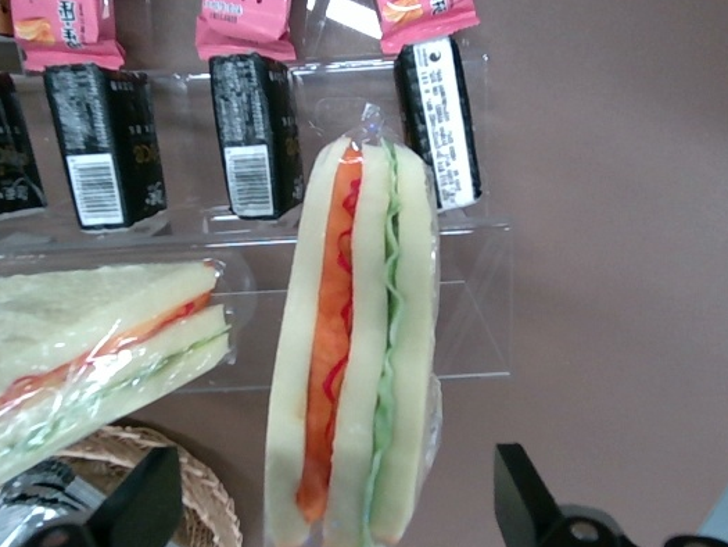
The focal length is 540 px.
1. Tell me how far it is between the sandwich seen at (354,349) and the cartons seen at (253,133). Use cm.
roughly 11.3 cm
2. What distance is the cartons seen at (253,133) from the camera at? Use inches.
roughly 9.3 in
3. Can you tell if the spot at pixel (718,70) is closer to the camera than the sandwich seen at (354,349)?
no
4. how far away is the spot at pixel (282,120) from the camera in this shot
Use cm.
roughly 24.4 cm
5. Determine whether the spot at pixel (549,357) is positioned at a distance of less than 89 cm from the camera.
yes
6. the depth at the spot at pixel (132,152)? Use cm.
roughly 25.4 cm
